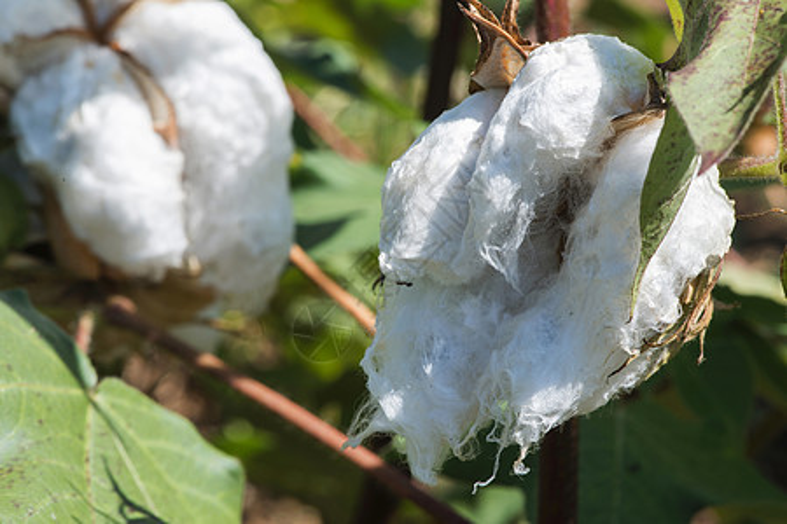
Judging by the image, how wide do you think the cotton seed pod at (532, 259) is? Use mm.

roughly 57 mm

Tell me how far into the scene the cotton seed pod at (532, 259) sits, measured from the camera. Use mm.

Maybe 268 mm.

